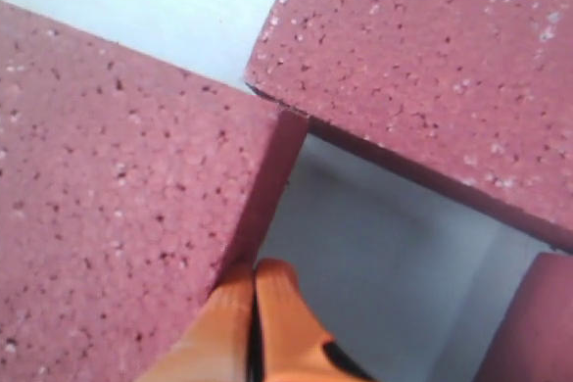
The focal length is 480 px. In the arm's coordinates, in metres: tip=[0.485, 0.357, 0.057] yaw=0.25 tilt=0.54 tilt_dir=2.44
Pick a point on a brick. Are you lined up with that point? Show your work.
Brick: at (113, 174)
Going straight down, the gripper lands at: (313, 265)
Gap right in the image: about -0.028 m
Gap up in the image: about 0.029 m
Image right, in the arm's axes = (cos(yaw), sin(yaw)) = (cos(0.25), sin(0.25)) = (0.969, 0.247)
Image up, in the arm's axes = (-sin(yaw), cos(yaw)) = (-0.247, 0.969)
Move = gap right * image right + gap up * image up = -0.028 * (0.969, 0.247) + 0.029 * (-0.247, 0.969) = (-0.034, 0.021) m
Goal = tip + move = (0.485, 0.357) + (-0.034, 0.021) = (0.451, 0.378) m
Length of the move = sqrt((-0.034)^2 + 0.021^2) = 0.040 m
Lined up (within 0.02 m)? 0.040 >= 0.02, so no
